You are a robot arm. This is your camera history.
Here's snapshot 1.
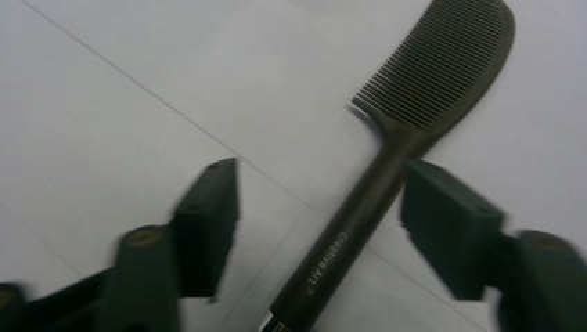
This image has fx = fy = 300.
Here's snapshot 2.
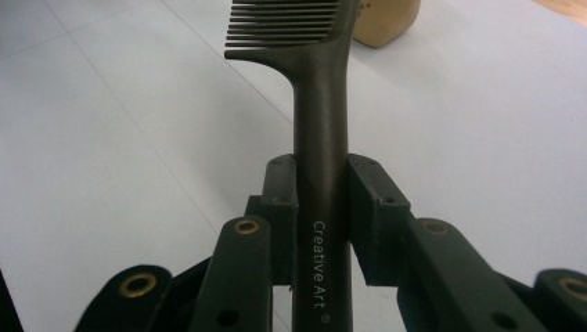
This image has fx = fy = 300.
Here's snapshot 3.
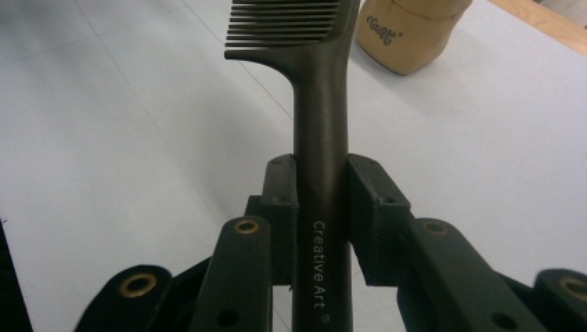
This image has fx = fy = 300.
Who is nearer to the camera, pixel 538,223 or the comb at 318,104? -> the comb at 318,104
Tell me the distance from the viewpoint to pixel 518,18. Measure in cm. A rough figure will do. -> approximately 34 centimeters
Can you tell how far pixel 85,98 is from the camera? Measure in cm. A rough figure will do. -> approximately 24 centimeters
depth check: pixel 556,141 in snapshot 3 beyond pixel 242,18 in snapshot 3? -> yep
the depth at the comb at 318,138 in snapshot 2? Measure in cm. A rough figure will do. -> approximately 9 centimeters
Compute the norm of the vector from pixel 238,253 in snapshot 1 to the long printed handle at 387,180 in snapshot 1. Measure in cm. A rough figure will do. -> approximately 8 centimeters
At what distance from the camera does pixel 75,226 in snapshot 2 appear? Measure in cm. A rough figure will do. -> approximately 19 centimeters
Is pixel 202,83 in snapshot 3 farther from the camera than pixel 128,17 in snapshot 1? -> yep
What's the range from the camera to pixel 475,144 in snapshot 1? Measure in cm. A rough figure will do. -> approximately 15 centimeters
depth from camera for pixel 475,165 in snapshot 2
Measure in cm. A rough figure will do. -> approximately 21 centimeters
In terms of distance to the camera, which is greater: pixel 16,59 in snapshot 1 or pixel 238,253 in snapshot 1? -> pixel 16,59 in snapshot 1
